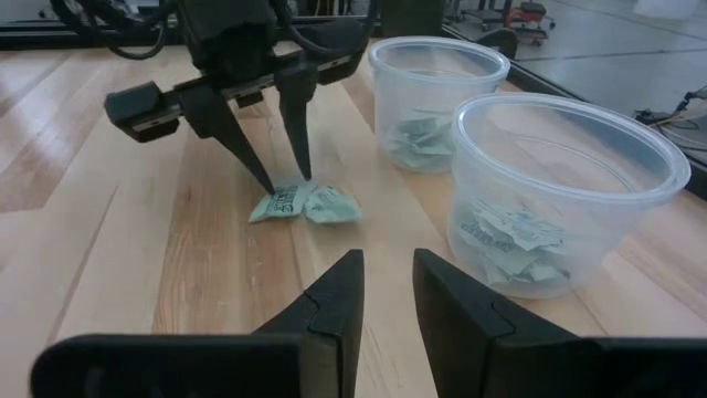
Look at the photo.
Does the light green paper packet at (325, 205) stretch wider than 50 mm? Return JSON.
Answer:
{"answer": false}
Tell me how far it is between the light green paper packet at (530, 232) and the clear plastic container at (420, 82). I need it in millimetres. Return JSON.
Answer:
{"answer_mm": 125}
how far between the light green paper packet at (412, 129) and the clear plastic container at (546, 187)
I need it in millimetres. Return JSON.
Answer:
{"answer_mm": 147}
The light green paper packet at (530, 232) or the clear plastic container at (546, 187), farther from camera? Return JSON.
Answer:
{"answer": "light green paper packet"}
